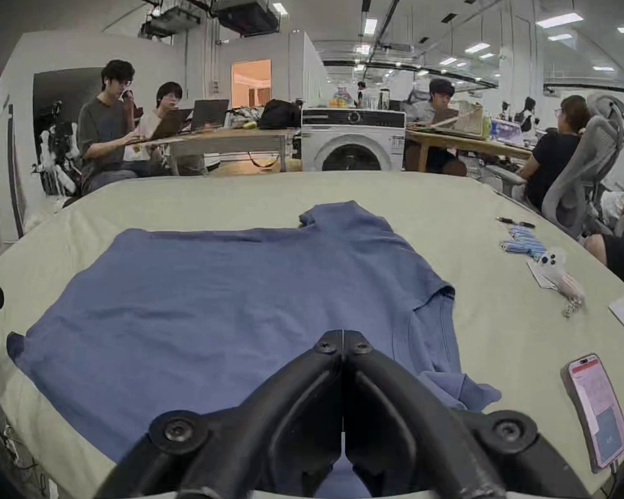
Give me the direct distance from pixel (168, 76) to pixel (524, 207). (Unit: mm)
I'd say 6753 mm.
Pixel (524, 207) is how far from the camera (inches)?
Roughly 23.6 in.
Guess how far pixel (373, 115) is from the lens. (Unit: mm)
The camera is 1119 mm from pixel (373, 115).
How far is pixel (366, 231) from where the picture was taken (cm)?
It's about 43.0 cm away.
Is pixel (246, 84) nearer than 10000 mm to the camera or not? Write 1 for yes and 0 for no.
1
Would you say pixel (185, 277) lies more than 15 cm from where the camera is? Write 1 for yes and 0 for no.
1
